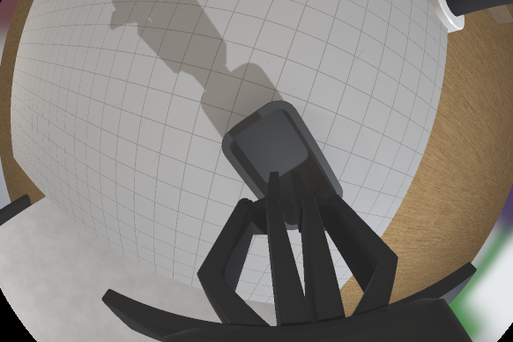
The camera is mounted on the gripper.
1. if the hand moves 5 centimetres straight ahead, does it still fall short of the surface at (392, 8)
yes
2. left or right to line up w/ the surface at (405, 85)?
Hmm, right.
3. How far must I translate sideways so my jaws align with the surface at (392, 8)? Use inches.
Roughly 6.2 inches to the right for the surface at (392, 8).
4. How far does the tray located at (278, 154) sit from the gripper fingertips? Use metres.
The gap is 0.063 metres.
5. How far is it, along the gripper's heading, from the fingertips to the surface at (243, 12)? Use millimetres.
64 millimetres forward.
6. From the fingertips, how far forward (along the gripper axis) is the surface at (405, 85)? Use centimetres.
7.3 centimetres from the fingertips.
